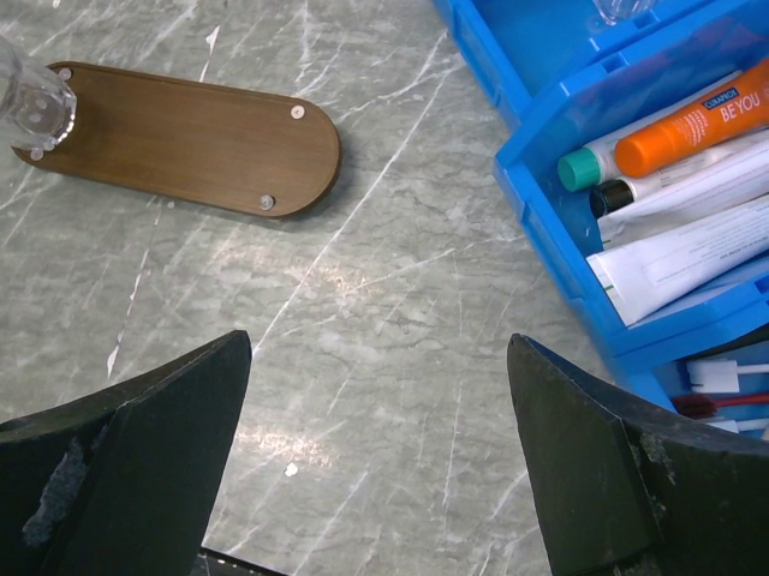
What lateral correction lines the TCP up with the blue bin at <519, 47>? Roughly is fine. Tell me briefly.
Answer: I'd say 0.11 m right.
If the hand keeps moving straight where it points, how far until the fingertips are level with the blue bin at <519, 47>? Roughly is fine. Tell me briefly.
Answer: 0.32 m forward.
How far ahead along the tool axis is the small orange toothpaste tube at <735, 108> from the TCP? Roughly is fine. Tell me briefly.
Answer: Roughly 0.22 m.
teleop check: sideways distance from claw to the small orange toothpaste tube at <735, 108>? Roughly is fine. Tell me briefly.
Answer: Approximately 0.24 m right.
